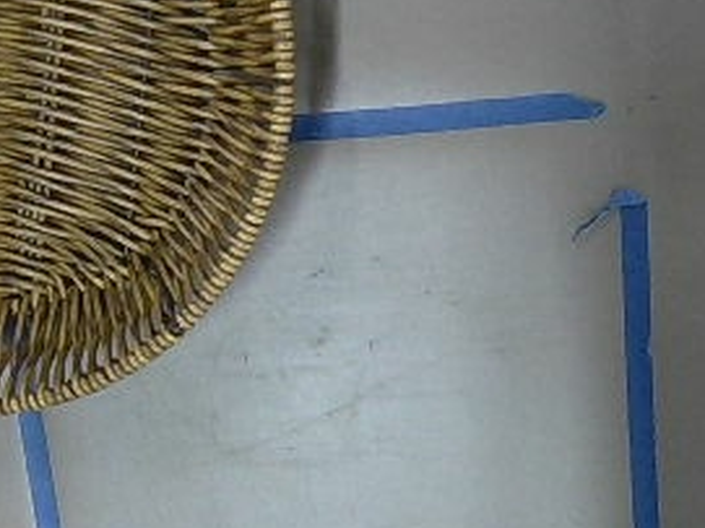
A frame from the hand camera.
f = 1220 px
What's the distance from my viewpoint to the spot at (305,443)?
a. 47.1 cm
b. 29.2 cm
c. 18.1 cm
d. 11.2 cm
a

Let me know the depth of the spot at (433,261).
a. 44.9 cm
b. 82.3 cm
c. 24.5 cm
a

Quick one: depth of the spot at (240,224)?
a. 41.8 cm
b. 90.2 cm
a

Depth reading at the spot at (498,71)?
a. 77.5 cm
b. 43.1 cm
b

What's the depth to the spot at (547,269)?
a. 44.3 cm
b. 67.0 cm
a

